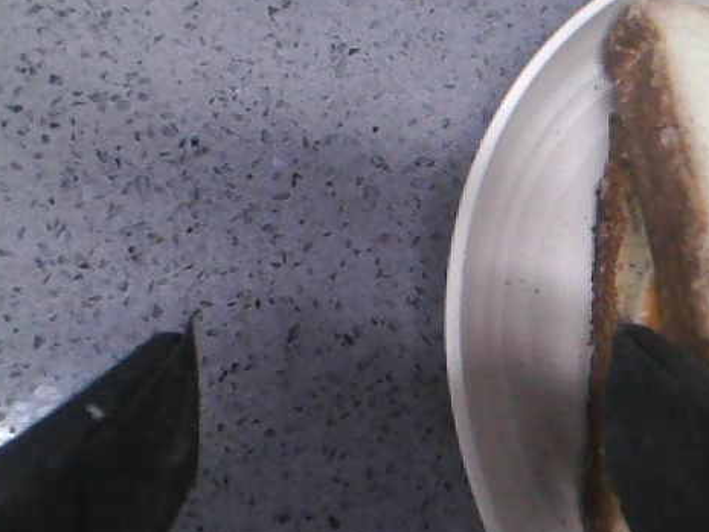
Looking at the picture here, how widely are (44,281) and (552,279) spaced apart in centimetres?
11.9

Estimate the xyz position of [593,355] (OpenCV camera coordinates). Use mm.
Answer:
(58, 22, 180)

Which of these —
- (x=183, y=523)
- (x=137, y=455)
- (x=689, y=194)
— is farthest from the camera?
(x=183, y=523)

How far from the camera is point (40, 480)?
0.07 meters

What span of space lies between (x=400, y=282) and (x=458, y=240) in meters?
0.03

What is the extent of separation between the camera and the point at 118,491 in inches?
3.46

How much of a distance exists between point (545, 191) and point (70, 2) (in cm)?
12.5

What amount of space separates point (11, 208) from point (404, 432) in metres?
0.10

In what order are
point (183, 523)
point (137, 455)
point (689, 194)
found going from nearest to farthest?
point (137, 455) → point (689, 194) → point (183, 523)

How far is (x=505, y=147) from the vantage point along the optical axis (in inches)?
6.60

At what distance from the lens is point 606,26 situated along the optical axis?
17.6 cm

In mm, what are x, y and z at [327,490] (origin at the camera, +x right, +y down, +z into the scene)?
(-6, 50, 175)

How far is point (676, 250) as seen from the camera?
148 mm

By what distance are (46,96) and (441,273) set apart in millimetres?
103

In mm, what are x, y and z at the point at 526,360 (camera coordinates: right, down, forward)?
(42, 23, 181)

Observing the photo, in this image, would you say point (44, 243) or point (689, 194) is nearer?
point (689, 194)

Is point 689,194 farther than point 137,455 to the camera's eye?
Yes

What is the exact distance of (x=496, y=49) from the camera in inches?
7.62

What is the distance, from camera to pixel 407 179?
0.612ft

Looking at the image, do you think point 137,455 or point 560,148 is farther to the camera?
point 560,148

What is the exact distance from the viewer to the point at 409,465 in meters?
0.18

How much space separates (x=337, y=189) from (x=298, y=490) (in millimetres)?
70

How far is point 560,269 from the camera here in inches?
7.28
